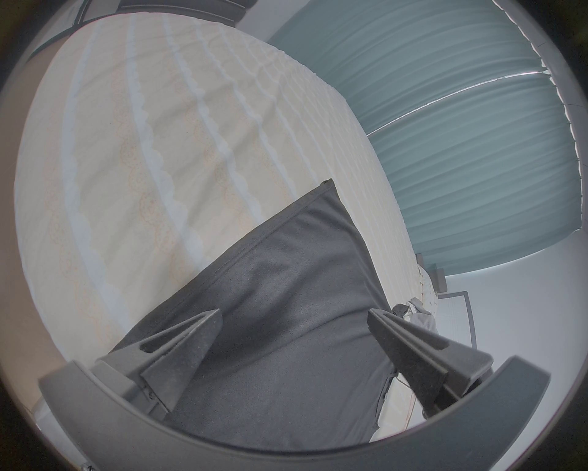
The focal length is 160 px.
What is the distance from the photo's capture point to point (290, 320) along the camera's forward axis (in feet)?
0.517

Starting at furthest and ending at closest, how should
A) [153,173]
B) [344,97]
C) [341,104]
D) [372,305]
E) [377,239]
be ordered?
1. [344,97]
2. [341,104]
3. [377,239]
4. [372,305]
5. [153,173]

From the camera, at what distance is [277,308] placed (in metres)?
0.151

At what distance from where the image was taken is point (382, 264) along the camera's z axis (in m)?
0.422

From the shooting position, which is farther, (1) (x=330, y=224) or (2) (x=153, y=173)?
(1) (x=330, y=224)

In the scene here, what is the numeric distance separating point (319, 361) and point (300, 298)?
0.095 m

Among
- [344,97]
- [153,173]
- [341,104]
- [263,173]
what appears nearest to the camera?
[153,173]

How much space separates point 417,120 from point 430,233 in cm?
106.5

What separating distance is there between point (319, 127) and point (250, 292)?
41.3 centimetres

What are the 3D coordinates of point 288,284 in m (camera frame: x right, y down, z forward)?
(-0.006, 0.054, 0.169)

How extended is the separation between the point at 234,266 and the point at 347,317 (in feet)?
0.654

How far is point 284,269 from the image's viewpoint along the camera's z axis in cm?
17.2

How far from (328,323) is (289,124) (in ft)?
1.100

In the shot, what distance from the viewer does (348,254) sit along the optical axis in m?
0.270

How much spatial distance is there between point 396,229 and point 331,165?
621 millimetres

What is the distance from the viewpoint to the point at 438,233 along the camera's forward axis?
1.237 metres

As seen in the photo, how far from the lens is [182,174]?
0.392 ft

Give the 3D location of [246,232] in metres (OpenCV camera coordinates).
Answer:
(-0.047, -0.002, 0.155)

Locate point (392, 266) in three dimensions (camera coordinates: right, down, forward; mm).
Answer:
(351, 111, 505)

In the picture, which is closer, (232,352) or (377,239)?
(232,352)

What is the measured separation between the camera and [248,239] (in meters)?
0.152

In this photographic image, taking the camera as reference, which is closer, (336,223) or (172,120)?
(172,120)

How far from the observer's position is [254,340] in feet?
0.412
